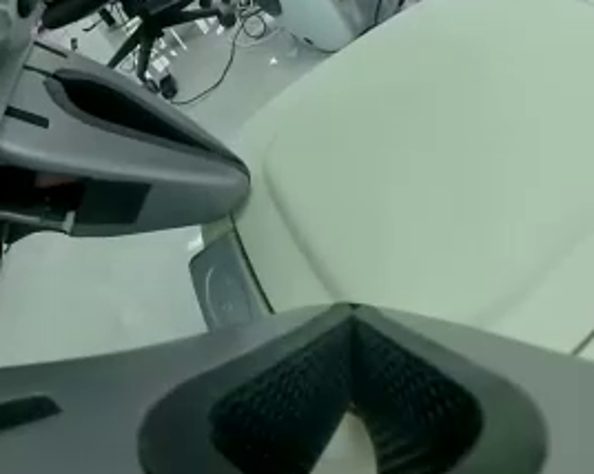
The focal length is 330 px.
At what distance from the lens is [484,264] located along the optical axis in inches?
4.51

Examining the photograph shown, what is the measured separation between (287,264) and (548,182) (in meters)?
0.11

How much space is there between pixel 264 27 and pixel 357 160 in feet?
3.66

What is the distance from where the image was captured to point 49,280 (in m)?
0.95

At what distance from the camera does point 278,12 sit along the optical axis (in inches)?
27.49

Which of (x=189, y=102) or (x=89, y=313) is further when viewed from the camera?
(x=189, y=102)

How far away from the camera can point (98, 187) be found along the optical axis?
0.347 ft

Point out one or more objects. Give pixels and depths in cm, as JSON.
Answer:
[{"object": "small grey panel", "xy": [222, 277], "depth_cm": 15.2}, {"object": "lid", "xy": [515, 140], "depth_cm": 11.7}]

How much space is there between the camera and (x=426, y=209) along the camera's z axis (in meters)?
0.13

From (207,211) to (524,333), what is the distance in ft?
0.43

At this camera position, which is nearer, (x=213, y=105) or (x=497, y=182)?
(x=497, y=182)

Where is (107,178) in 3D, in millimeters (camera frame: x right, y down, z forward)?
(-63, -17, 105)

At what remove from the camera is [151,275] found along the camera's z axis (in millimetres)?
781

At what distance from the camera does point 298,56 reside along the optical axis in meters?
0.87

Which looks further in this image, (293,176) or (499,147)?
(293,176)

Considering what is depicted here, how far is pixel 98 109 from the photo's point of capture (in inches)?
5.08

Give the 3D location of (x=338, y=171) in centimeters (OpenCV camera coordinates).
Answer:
(1.8, -2.8, 14.5)

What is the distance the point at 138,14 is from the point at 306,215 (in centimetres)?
146.4
